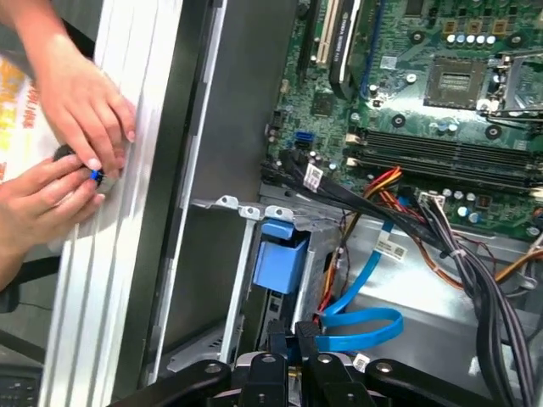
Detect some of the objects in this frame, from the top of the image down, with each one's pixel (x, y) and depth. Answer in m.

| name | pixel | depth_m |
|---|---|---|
| green motherboard | [449, 93] | 0.285 |
| white plastic bag | [27, 138] | 0.580 |
| blue plastic drive bracket | [280, 263] | 0.192 |
| black cable bundle | [489, 302] | 0.205 |
| blue flat cable | [330, 317] | 0.235 |

